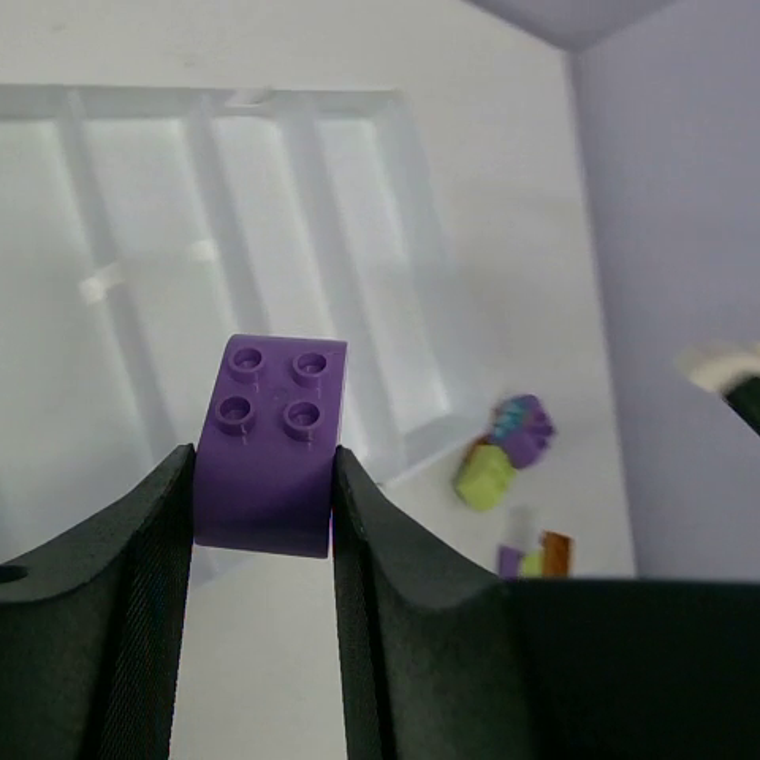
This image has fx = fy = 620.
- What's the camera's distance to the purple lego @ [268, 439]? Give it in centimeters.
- about 14.2 cm
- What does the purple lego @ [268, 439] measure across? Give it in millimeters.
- about 31 mm
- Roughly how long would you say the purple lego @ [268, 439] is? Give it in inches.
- about 2.1 in
